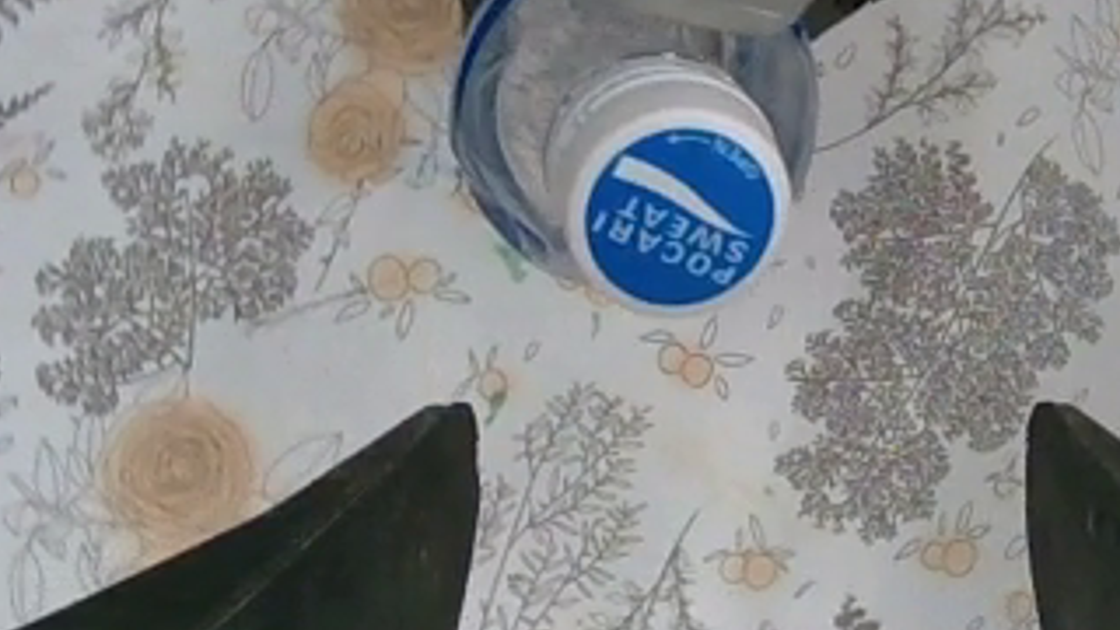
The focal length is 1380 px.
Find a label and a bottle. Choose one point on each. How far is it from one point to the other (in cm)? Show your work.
Label: pixel (677, 211), depth ≈ 17.4 cm
Bottle: pixel (631, 145), depth ≈ 17.0 cm
Offset across the image ≈ 1.0 cm
Depth offset = 17.4 − 17.0 = 0.4 cm
Distance = √(offset across the image² + depth offset²) = √(1.0² + 0.4²) = 1.1 cm
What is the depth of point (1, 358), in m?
0.373
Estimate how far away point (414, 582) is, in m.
0.124
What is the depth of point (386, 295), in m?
0.390
